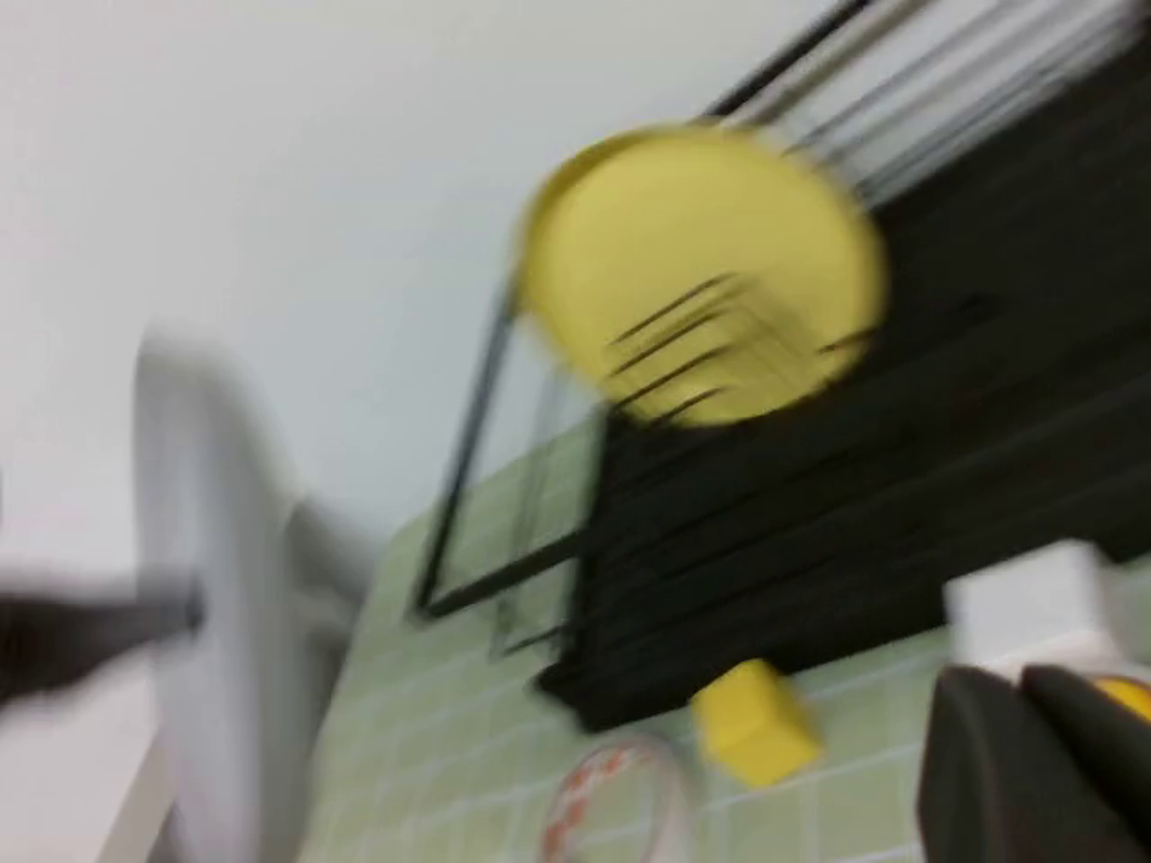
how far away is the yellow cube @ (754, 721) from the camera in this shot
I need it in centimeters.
approx. 47.6 cm
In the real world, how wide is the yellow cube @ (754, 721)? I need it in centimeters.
approx. 4.9 cm
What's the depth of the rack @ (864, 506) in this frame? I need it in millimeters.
approx. 504 mm
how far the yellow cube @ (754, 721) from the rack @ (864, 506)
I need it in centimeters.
approx. 11.2 cm
